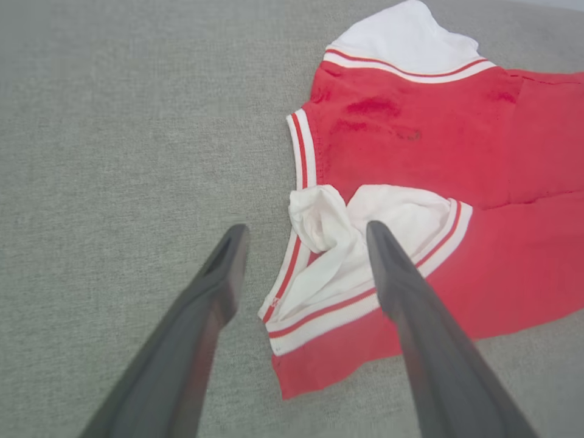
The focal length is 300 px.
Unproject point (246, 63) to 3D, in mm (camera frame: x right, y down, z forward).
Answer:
(-40, -135, 258)

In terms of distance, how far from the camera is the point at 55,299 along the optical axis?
7.27 inches

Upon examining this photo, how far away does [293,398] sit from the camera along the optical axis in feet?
0.598

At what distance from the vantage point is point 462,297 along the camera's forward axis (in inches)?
7.75

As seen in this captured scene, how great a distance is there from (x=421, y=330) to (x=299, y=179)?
6.48 inches

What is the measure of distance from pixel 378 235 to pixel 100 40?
294 mm

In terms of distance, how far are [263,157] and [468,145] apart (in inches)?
6.75

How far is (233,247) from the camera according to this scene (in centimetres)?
9.7

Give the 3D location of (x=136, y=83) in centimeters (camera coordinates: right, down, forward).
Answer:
(-12.2, -10.7, 24.1)

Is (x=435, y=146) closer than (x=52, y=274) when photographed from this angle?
No

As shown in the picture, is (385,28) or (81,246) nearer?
(81,246)

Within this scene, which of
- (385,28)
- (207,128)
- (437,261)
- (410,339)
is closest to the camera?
(410,339)

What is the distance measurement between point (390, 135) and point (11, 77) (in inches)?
11.84

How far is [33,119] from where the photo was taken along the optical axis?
224mm

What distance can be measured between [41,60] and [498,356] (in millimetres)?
420

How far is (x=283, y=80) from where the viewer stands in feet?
0.831

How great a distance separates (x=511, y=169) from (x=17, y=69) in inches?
16.29

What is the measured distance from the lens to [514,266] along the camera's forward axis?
0.675ft

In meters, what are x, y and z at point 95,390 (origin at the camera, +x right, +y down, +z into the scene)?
(-0.107, 0.094, 0.172)

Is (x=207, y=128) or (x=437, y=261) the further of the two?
(x=207, y=128)

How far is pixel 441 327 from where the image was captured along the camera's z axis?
0.209 ft

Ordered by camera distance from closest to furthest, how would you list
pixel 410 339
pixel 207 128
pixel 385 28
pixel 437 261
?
pixel 410 339, pixel 437 261, pixel 207 128, pixel 385 28

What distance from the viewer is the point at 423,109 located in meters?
0.248
